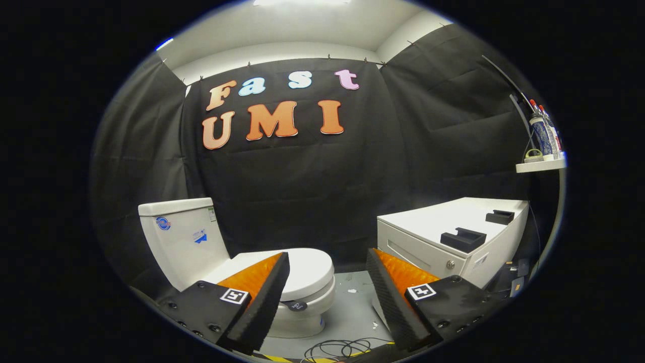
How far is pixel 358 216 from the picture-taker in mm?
1304

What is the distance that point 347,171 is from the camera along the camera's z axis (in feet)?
4.22

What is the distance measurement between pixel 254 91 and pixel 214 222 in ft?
4.44

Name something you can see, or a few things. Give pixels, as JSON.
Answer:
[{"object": "toilet lid", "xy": [307, 266]}]

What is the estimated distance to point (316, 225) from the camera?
1276mm

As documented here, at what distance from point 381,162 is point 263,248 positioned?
1.34 m

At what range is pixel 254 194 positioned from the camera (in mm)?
1232

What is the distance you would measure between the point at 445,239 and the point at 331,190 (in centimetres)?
107.3

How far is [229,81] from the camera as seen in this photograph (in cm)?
113.8

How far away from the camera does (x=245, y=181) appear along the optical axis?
1.22 m

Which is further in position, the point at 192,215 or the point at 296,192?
the point at 296,192

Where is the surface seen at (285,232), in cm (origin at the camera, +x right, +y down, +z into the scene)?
(-34.4, 45.7, 125.8)

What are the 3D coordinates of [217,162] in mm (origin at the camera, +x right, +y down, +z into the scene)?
(-973, -227, 1188)

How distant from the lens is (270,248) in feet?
4.12

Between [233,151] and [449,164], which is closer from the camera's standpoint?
[449,164]

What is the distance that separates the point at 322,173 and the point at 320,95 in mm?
818

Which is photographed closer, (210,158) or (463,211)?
(463,211)

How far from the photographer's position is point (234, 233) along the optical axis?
123.7 cm
